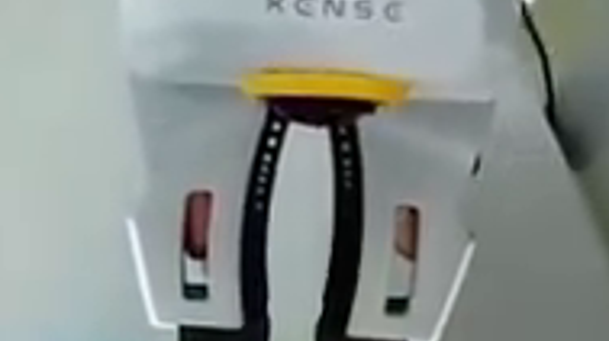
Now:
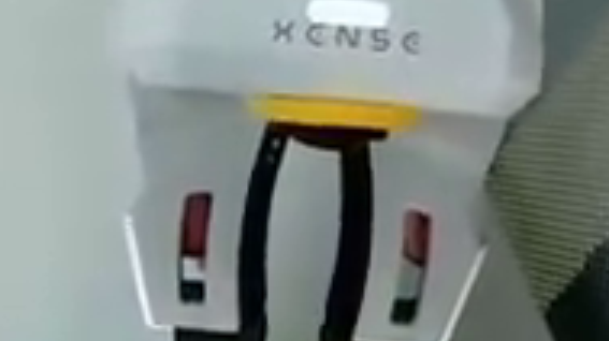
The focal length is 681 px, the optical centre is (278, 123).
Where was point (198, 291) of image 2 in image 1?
moved
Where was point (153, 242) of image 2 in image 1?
moved
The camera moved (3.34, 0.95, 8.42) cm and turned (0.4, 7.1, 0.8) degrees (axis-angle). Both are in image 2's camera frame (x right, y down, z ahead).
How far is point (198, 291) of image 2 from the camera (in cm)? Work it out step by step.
Match in image 1: it moved, so can't triangulate
Depth by eye: about 15.8 cm
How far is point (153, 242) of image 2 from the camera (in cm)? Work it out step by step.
Match in image 1: it moved, so can't triangulate
Depth by eye: about 15.8 cm
